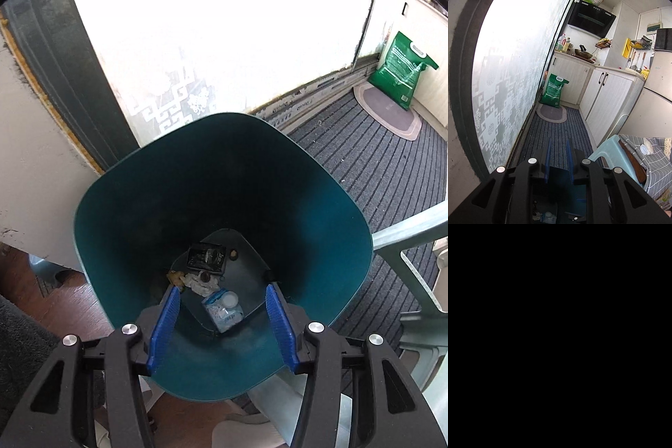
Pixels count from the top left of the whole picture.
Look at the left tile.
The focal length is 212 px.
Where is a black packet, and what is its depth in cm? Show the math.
Position in the image: (206, 257)
Endpoints: (187, 255), (225, 261)
Apparent span = √((225 - 187)² + (261 - 255)²) = 38 px
Physical span ≈ 7.6 cm
Distance from the camera = focal length · physical span / apparent span = 212 · 7.6 / 38 = 42.4 cm
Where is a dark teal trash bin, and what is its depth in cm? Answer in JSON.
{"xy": [154, 207], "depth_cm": 26.0}
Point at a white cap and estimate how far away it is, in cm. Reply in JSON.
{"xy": [230, 299], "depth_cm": 37.9}
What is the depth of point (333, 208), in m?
0.187
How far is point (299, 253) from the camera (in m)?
0.287
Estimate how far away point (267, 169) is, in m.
0.235
